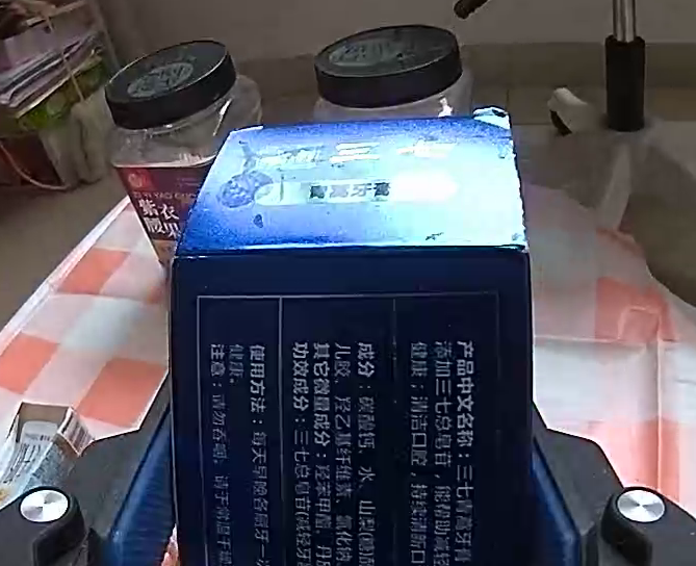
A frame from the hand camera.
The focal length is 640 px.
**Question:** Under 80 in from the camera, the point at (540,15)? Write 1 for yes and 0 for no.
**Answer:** 1

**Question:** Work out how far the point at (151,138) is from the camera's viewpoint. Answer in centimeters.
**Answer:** about 41.4 cm

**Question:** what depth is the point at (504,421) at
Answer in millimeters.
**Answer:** about 88 mm

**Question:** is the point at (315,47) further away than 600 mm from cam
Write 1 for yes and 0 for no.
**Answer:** 1

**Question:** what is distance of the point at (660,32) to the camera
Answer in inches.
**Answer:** about 43.1 in

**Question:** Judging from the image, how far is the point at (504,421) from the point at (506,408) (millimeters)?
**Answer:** about 2 mm

